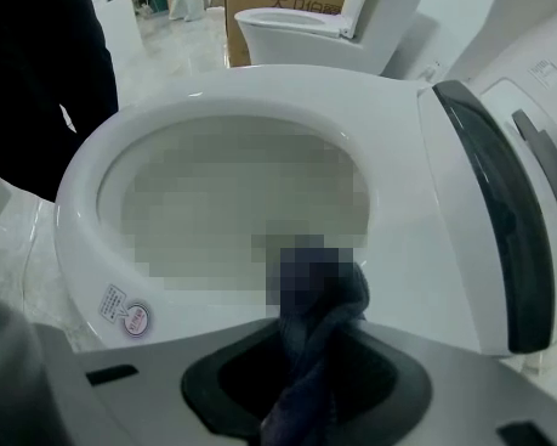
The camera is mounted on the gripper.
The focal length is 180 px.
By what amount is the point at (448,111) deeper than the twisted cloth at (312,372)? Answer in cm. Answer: ~4.8 cm
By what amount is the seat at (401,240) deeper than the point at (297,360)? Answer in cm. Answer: ~5.8 cm
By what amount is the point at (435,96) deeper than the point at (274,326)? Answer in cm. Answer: ~5.7 cm
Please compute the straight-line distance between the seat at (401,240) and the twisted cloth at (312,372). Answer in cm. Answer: ~13.0 cm
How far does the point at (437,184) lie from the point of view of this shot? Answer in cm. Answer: ~13.5 cm
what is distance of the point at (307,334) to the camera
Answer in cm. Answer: ~8.6 cm
